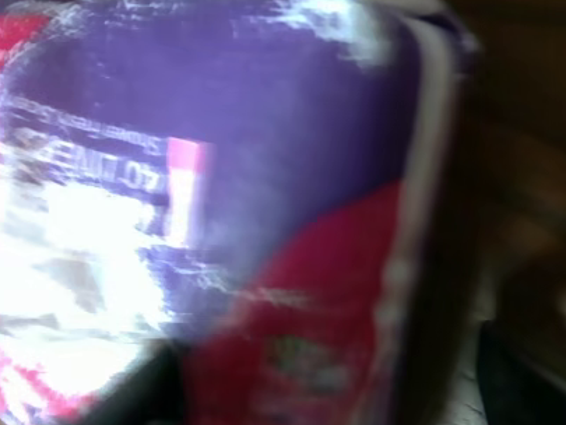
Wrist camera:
Q: Tell me if the surface at 523,348 is nearer to the camera than 16 cm.
A: Yep
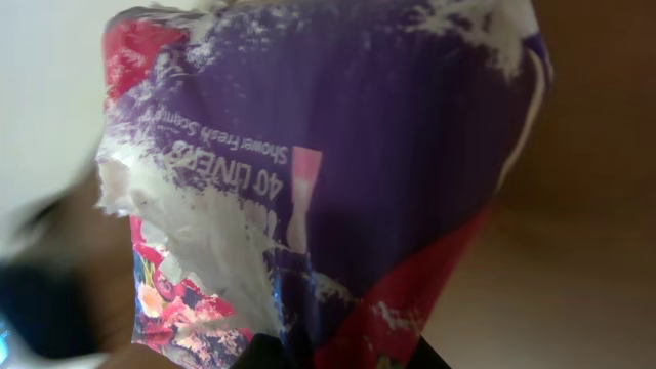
Q: Tell me if the surface at 631,301 is nearer to the camera than 20 cm.
A: Yep
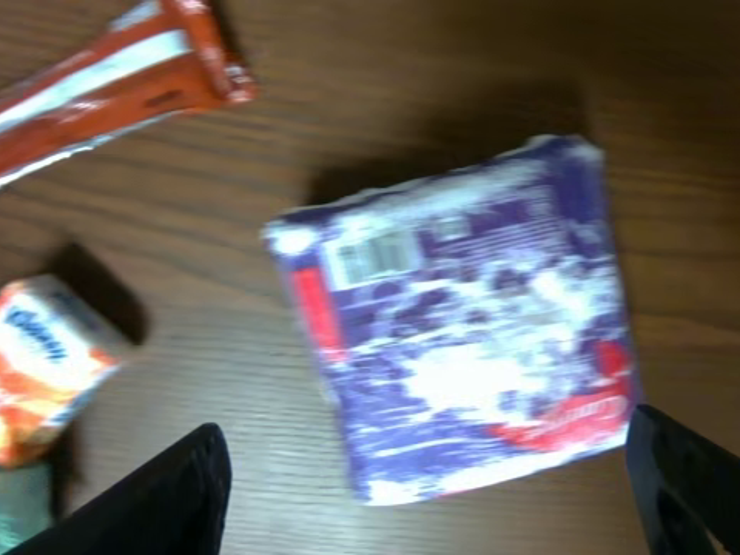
Q: Tell me if the surface at 100,430 is nearer to the camera than 60 cm.
A: Yep
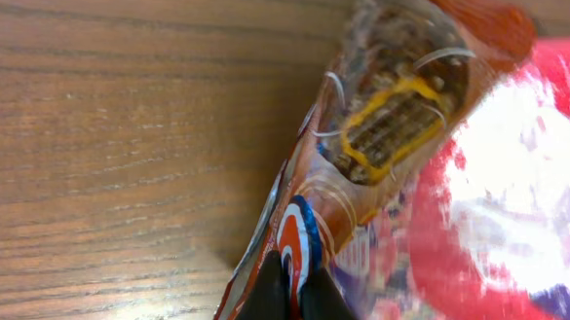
Q: Tell me if the surface at 88,187 is nearer to the camera than 10 cm.
A: Nope
